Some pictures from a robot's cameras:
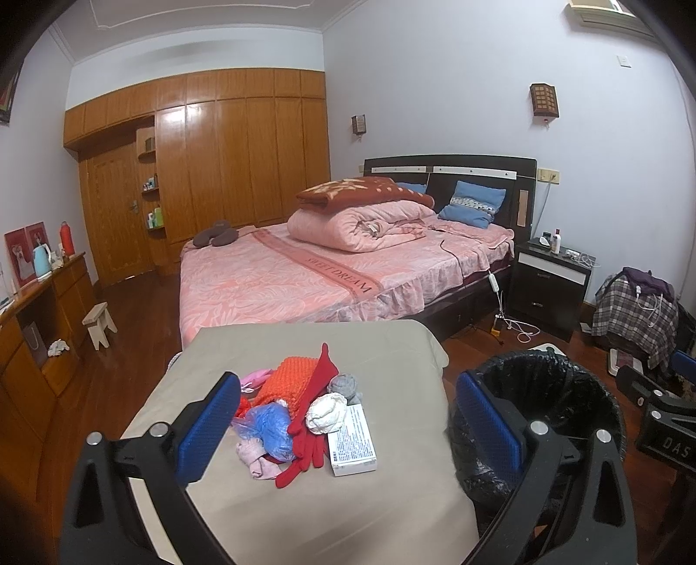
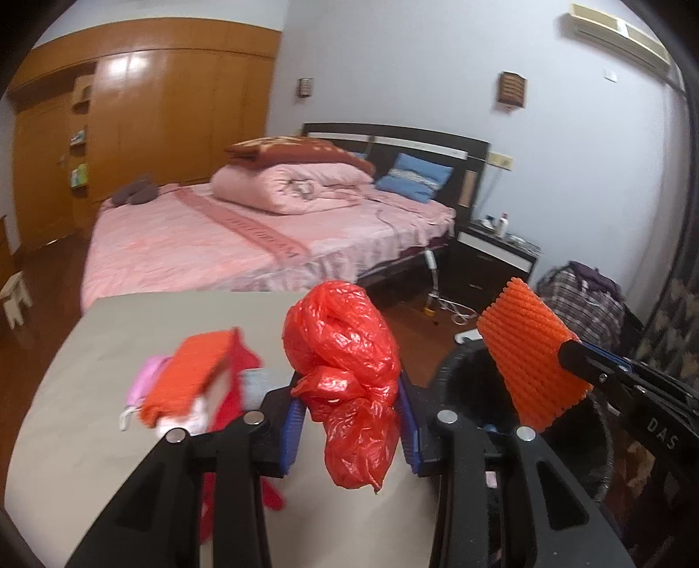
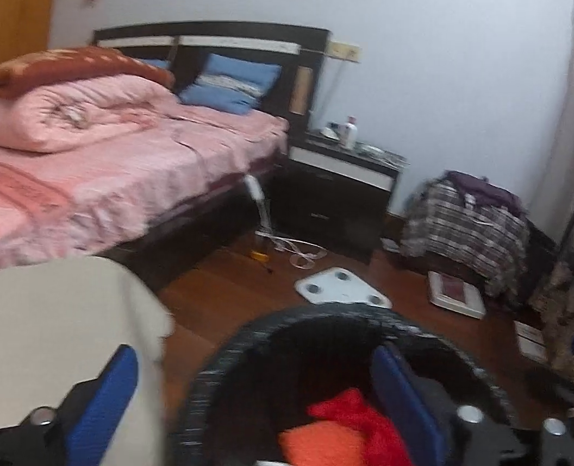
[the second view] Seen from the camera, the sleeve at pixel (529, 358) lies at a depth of 15.7 centimeters.
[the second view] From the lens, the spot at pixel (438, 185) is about 158.3 centimeters away.
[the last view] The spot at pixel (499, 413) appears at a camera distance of 25.9 centimeters.
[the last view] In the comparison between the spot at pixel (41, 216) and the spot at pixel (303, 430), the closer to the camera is the spot at pixel (303, 430).
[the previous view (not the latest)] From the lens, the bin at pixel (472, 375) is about 37.4 centimeters away.
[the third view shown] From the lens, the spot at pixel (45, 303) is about 28.8 centimeters away.
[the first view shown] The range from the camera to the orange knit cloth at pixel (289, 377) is 40.2 centimeters.
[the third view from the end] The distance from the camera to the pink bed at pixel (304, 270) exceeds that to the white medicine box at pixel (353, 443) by 83.1 centimeters.
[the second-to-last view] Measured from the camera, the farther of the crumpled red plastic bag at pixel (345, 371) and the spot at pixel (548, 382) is the spot at pixel (548, 382).
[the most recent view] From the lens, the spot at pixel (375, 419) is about 32.4 centimeters away.
